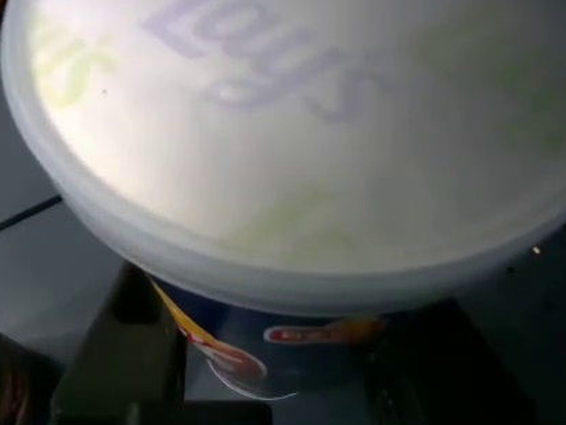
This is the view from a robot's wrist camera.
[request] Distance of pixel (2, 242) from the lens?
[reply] about 25.6cm
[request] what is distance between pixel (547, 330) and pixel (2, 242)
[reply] about 30.7cm
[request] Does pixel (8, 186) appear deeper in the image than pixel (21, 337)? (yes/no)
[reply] yes
